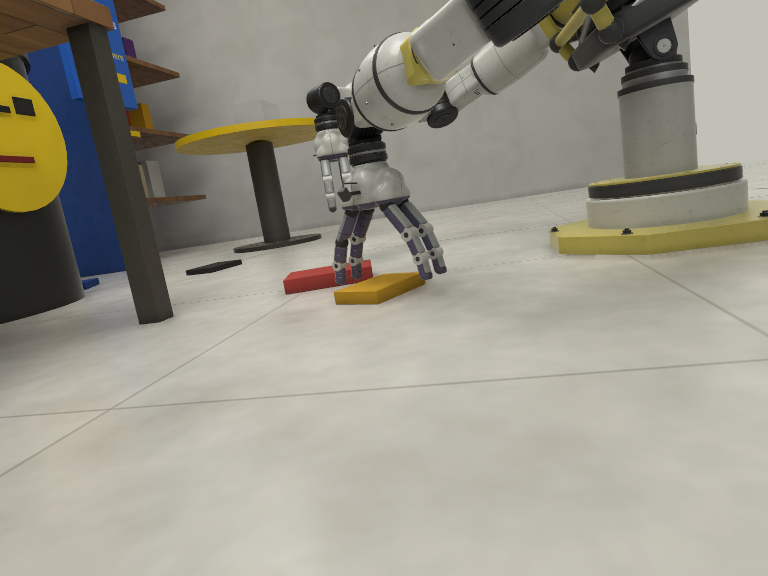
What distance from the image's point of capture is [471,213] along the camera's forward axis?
11.914ft

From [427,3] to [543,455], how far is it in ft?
16.661

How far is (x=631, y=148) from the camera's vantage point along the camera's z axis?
52.25 inches

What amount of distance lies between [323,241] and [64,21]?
2.125 m

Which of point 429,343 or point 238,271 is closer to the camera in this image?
point 429,343

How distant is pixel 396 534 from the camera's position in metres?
0.345

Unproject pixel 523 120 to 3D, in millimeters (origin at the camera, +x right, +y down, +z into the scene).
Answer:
(1267, -1521, 4746)

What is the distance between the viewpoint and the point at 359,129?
1.089 meters

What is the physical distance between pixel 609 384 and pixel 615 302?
12.99 inches

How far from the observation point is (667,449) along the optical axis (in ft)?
1.286

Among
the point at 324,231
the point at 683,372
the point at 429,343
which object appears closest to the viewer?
the point at 683,372

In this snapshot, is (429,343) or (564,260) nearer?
(429,343)

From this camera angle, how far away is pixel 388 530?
35.0 centimetres

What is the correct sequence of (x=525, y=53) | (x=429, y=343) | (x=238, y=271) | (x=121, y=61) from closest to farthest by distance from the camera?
(x=429, y=343)
(x=525, y=53)
(x=238, y=271)
(x=121, y=61)

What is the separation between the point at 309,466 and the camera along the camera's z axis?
0.454 metres

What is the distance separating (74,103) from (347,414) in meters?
3.565

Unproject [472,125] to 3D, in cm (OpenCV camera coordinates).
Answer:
(82.0, -150.5, 484.2)

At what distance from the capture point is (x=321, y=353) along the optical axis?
0.794 meters

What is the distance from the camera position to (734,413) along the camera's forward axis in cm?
42.8

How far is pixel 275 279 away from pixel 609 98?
400.0 cm

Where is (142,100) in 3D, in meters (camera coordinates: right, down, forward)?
(-2.513, -1.951, 5.439)

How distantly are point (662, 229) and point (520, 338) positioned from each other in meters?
0.667

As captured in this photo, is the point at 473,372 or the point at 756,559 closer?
the point at 756,559
